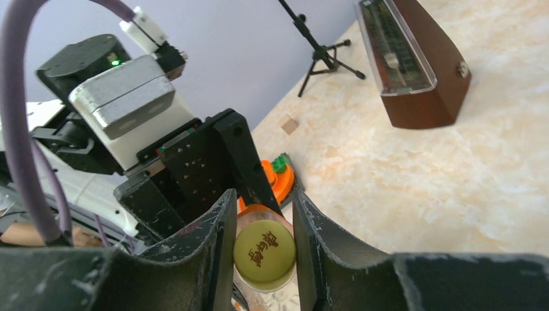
1. How far forward is the metronome, measured from the fingertips along where the gripper points? Use cm.
Approx. 22.4 cm
2. left or right for the metronome
Right
3. Tell me the distance from the viewpoint to the yellow cap. Use cm.
Approx. 12.3 cm
4. Work out how far left or right the yellow cap is from the claw. Use cm.
0.1 cm left
